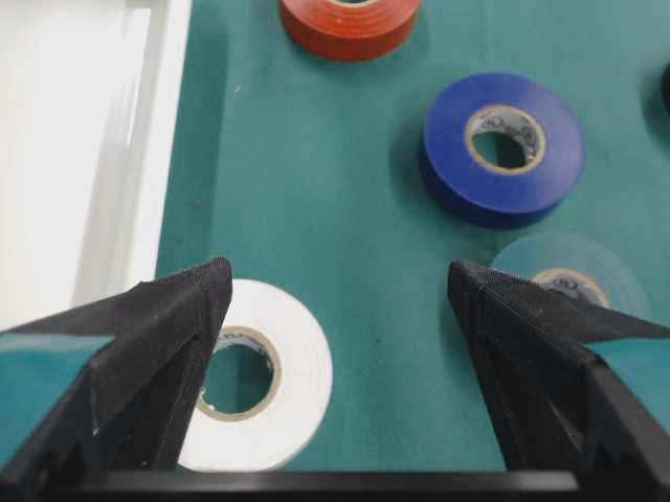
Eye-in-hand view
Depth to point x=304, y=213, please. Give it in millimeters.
That's 302 millimeters.

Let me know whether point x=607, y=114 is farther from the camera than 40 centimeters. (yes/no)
No

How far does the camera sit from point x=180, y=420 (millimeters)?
Depth: 134 millimeters.

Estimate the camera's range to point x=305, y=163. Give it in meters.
Point x=305, y=163 sits about 0.312 meters away.

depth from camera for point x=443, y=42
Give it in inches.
Looks like 13.6 inches.

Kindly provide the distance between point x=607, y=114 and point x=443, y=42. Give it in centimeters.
Roughly 9.1 centimeters.

